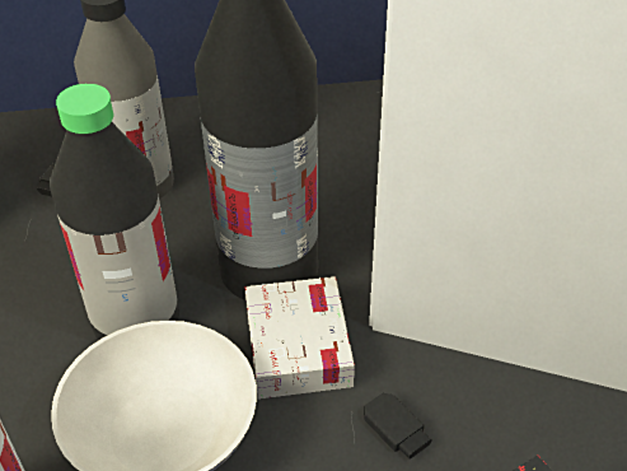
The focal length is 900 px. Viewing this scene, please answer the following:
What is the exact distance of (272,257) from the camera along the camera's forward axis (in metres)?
0.64

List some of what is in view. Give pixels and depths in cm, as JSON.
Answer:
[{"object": "bottle", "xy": [258, 108], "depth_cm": 54.7}, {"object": "plug", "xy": [396, 424], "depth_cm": 58.8}]

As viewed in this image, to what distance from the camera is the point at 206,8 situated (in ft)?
3.13

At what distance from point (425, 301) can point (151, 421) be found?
0.658ft

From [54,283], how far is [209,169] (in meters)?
0.17

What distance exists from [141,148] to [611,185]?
0.37 metres

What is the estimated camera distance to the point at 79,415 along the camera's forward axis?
0.58 metres

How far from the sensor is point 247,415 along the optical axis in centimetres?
56.7

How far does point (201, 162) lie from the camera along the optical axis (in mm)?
789

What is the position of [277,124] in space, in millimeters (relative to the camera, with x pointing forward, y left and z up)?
(558, 22, 68)

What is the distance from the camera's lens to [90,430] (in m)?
0.58

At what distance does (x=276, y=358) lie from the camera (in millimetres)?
607

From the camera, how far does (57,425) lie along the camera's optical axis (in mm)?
557

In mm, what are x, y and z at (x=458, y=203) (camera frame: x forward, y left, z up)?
(546, -88, 20)
